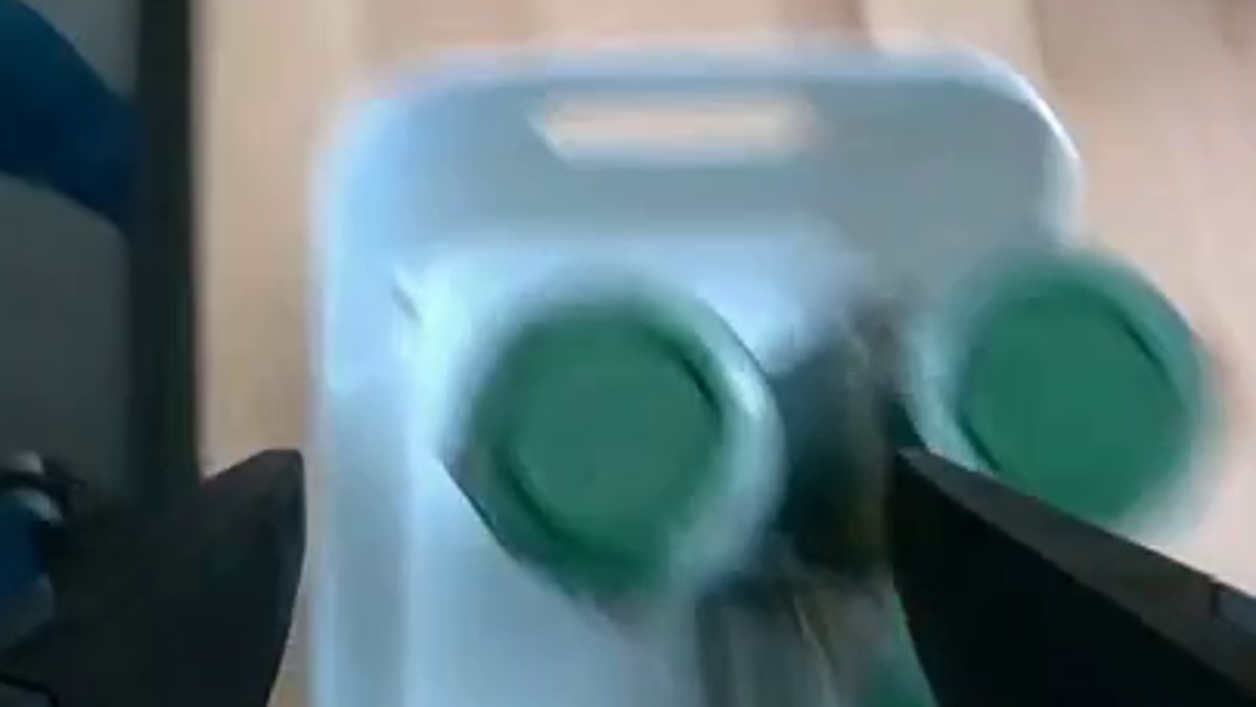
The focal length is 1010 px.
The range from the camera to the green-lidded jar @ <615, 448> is 13.6 cm.
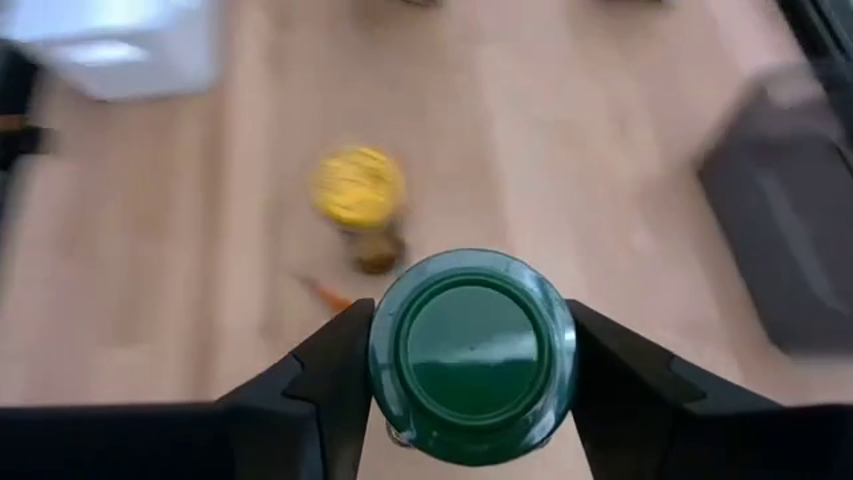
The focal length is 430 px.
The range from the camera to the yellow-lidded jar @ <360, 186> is 24.2 cm.
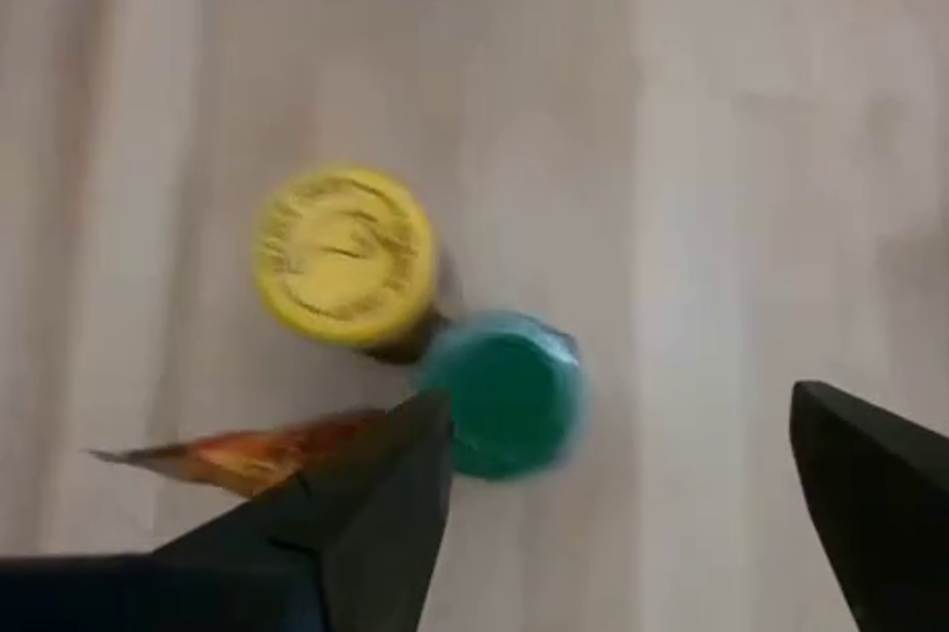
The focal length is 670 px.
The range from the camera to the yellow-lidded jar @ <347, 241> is 17.7 cm.
